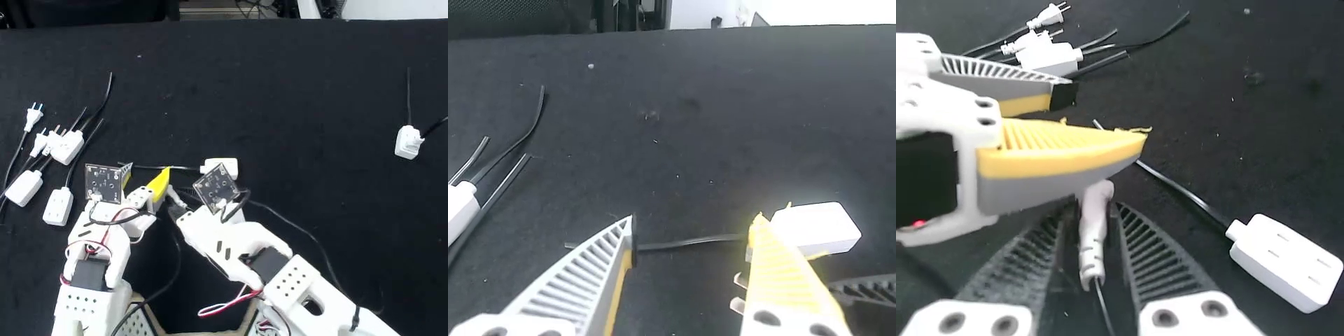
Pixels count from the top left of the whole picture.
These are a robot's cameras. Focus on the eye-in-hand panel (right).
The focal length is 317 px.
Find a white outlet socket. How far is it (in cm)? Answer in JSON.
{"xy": [1284, 261], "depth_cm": 16.3}
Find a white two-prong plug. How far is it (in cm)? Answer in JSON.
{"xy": [1093, 239], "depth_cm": 11.5}
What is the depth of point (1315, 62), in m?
0.280
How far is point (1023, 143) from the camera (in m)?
0.094
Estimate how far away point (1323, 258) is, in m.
0.161
